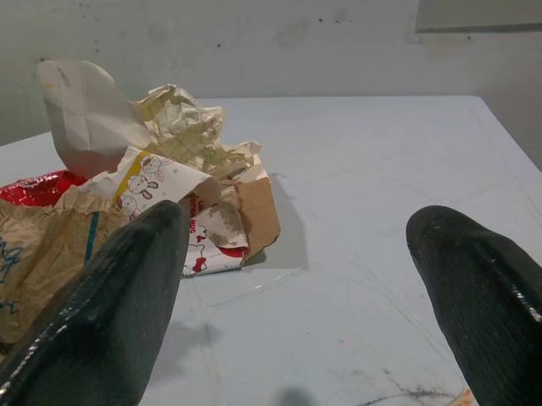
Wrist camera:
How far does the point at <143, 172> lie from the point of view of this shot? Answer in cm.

26

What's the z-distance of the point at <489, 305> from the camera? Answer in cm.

7

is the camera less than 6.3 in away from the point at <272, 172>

No.

